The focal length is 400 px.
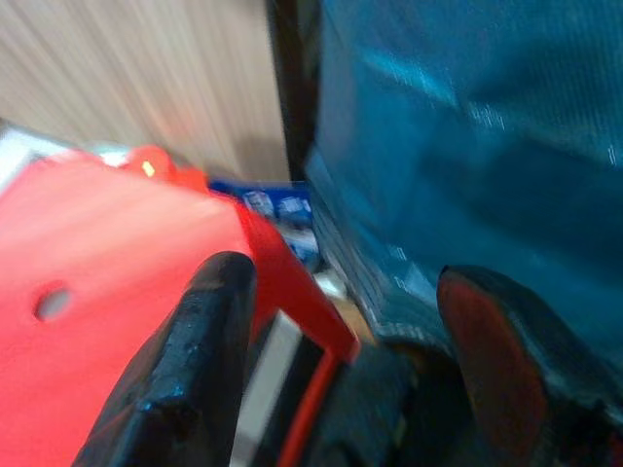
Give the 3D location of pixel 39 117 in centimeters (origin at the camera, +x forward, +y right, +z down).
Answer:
(91.5, -67.2, -27.7)

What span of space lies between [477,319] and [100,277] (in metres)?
0.32

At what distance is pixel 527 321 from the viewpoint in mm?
67

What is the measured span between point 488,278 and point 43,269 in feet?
1.20

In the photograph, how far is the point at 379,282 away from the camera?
1.561 ft

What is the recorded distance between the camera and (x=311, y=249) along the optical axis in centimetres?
77.6

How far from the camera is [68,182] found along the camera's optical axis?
0.34 m

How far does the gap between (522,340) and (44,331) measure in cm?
34.9

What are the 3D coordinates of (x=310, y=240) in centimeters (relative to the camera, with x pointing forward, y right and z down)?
(76.1, -1.8, 1.6)

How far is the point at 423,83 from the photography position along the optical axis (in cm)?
25.6

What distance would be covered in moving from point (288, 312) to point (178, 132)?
0.51 metres

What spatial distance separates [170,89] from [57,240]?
38.0cm

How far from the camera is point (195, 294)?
0.07 metres

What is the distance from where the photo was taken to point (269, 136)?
64.3 centimetres

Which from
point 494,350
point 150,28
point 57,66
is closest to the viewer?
point 494,350

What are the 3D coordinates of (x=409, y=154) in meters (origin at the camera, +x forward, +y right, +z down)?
(0.305, 0.071, -0.062)

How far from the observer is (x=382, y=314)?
0.57 metres

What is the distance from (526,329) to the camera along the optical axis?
66 millimetres

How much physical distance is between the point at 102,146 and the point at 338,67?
2.452 ft

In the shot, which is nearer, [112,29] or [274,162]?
[112,29]

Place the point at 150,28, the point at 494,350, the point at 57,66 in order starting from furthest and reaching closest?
the point at 57,66 → the point at 150,28 → the point at 494,350

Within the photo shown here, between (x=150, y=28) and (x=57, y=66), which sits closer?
(x=150, y=28)
